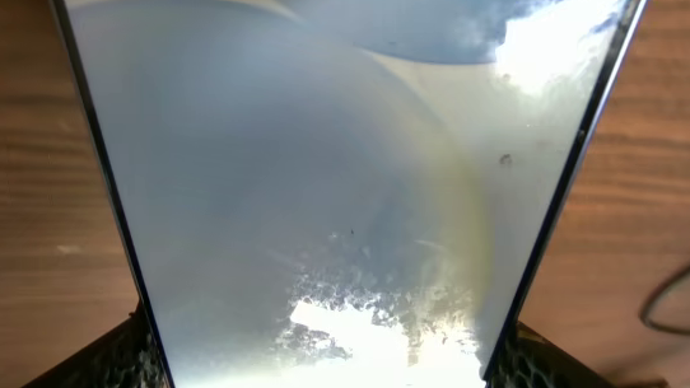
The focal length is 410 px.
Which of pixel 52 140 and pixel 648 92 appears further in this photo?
pixel 648 92

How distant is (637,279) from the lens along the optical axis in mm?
249

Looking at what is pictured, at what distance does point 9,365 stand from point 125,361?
0.583ft

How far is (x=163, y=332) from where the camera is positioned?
0.082 meters

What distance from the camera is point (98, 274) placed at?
15.3 centimetres

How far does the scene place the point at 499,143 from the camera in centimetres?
6.1

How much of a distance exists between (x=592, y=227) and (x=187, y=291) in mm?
185

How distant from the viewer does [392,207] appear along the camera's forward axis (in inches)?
2.69

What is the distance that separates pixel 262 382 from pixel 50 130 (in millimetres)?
83

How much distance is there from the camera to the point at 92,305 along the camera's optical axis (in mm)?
168

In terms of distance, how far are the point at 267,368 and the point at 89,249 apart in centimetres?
9.2

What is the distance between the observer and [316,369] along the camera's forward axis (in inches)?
3.47

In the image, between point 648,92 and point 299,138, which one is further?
point 648,92

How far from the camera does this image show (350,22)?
0.172 feet

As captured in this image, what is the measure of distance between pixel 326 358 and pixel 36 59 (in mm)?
92

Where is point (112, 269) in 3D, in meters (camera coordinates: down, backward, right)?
(0.028, -0.152, -0.087)

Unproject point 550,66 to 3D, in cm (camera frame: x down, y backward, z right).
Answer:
(-1.7, -5.5, 2.7)

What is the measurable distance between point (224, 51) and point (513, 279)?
0.064 metres

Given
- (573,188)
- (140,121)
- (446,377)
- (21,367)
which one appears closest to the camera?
(140,121)

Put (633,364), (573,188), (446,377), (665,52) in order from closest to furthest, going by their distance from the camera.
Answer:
(446,377) < (665,52) < (573,188) < (633,364)

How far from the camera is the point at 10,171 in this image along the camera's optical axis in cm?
11.1

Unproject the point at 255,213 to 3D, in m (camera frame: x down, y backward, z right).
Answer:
(0.003, -0.069, -0.015)
